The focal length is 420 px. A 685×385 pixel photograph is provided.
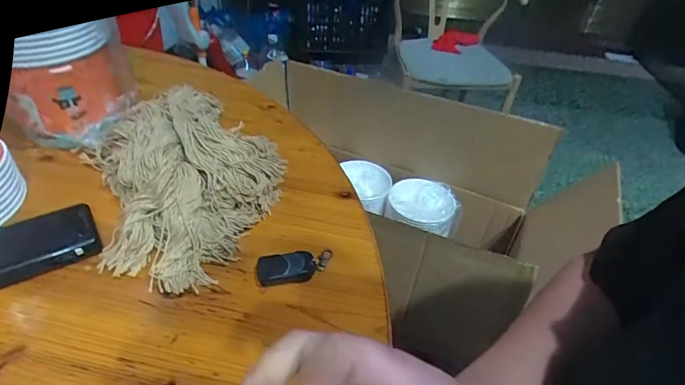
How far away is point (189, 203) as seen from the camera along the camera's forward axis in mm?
465

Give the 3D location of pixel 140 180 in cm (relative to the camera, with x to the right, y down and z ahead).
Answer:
(-22.9, -1.4, 48.1)

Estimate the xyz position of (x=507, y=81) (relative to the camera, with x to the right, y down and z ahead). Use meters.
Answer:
(0.622, -0.421, 1.604)

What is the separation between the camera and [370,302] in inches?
17.66

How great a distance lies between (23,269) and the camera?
44.0 centimetres

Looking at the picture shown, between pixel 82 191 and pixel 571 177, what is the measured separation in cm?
183.4

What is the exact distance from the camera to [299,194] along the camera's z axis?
0.57 m

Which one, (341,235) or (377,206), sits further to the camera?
(377,206)

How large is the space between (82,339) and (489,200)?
88.6 cm

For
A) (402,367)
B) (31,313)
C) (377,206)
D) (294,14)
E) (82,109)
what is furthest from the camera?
(294,14)

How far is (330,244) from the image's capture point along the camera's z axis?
511mm

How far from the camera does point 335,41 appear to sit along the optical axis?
1862mm

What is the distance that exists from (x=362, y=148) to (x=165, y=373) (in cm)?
80.9

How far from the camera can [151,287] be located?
44.0cm

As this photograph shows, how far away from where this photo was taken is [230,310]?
0.43 meters

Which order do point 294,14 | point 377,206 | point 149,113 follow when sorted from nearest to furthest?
point 149,113
point 377,206
point 294,14

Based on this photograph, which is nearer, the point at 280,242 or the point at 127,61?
the point at 280,242

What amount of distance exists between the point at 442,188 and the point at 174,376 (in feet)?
2.71

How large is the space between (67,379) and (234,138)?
29.7 centimetres

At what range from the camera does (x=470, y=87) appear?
1.69 m

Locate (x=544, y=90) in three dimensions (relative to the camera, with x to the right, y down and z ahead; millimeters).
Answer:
(990, -500, 2086)

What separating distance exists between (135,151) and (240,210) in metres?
0.14

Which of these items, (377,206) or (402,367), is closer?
(402,367)
